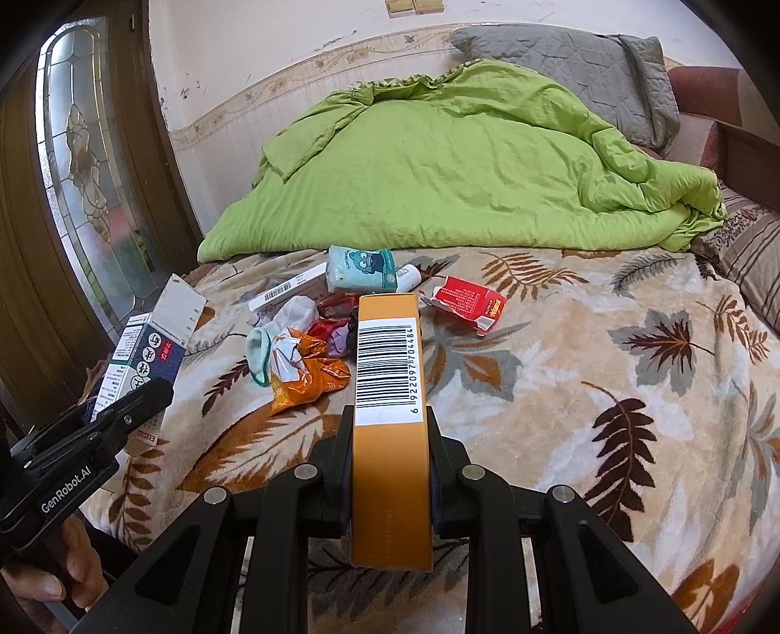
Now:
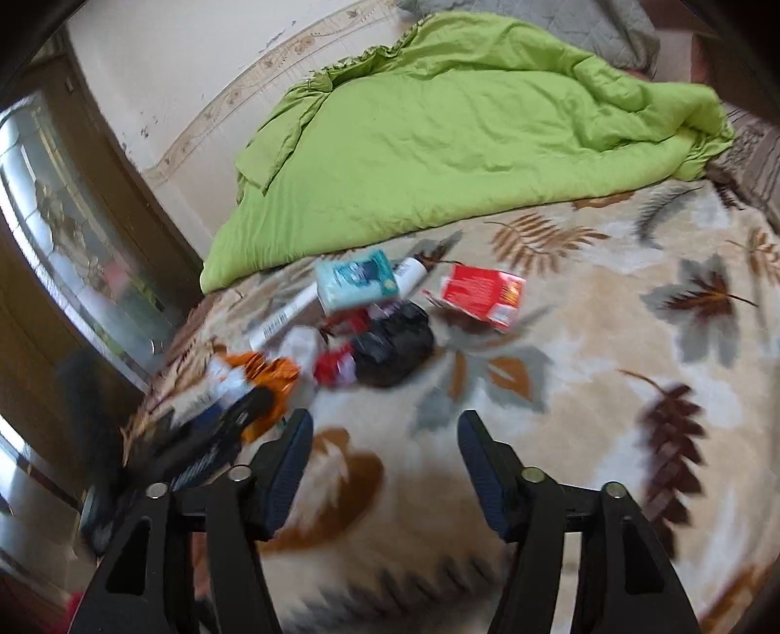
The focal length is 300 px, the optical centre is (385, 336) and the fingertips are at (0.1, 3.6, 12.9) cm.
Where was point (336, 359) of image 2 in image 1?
[332, 328]
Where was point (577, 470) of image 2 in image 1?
[537, 452]
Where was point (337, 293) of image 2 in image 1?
[344, 274]
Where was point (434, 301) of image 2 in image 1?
[427, 301]
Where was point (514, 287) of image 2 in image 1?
[497, 304]
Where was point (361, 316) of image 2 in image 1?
[359, 301]
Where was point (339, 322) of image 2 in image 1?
[335, 304]
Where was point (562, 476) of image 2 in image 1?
[523, 455]
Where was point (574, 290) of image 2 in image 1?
[550, 314]
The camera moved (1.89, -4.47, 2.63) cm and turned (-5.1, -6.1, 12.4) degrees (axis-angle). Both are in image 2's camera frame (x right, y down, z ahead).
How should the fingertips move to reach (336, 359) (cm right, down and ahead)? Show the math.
Match in image 1: (332, 328)
Lens distortion: small
Without the rotation = (332, 328) rotated by (5.1, 6.1, -12.4) degrees = (361, 310)
Disparity in y = 310 - 359 = -49 px
Pixels from centre = 310 - 336 = -26 px
Depth = (focal length * move down - pixels from centre * move ahead) / disparity = (300 * (-4.47) - (-26) * 2.63) / (-49) = (-1341 - (-68.38)) / (-49) = -1272.62 / (-49) = 26.0 cm
Right of the camera = (x - centre x) * depth / focal length = (336 - 385) * 26.0 / 300 = -4.2 cm
Down from the camera = (y - centre y) * depth / focal length = (359 - 336) * 26.0 / 300 = 2.0 cm
From the fingertips = (right, down, depth) - fingertips = (-4.2, 2.0, 26.0) - (0.1, 3.6, 12.9) = (-4.3, -1.6, 13.1) cm
Is that point where the fingertips would close? no
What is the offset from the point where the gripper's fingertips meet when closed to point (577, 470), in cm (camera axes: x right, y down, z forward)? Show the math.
Match in image 1: (537, 452)
Lens distortion: too large to triangulate
Depth by eye ~ 14.3 cm
Right of the camera ~ 11.9 cm
Down from the camera ~ 8.2 cm
From the fingertips = (right, down, depth) - fingertips = (11.9, 8.2, 14.3) - (0.1, 3.6, 12.9) = (11.8, 4.6, 1.4) cm
Is that point where the fingertips would close? no
